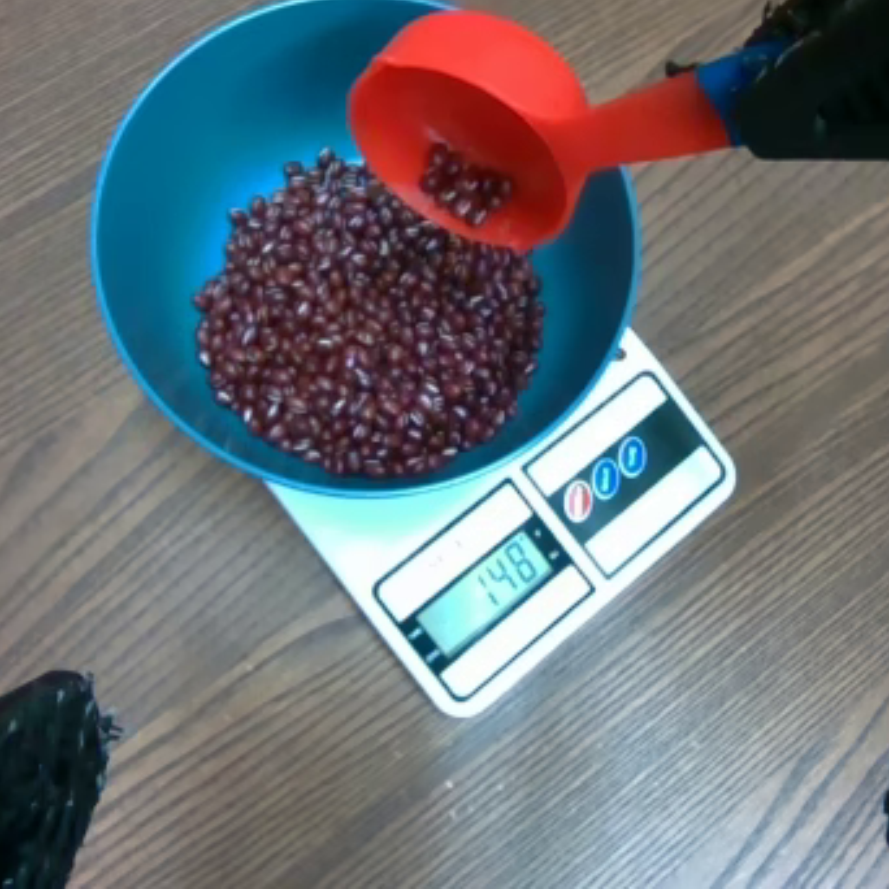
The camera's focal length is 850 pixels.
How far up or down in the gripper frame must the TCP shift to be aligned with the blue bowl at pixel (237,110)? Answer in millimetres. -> Up 41 mm.
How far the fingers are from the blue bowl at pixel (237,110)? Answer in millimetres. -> ~262 mm.
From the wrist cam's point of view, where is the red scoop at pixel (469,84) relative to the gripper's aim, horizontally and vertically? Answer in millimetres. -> Left 11 mm; up 56 mm.
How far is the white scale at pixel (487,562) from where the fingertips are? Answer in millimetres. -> ~229 mm.
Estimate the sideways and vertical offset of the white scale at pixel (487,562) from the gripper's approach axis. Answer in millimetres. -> Left 10 mm; down 117 mm.
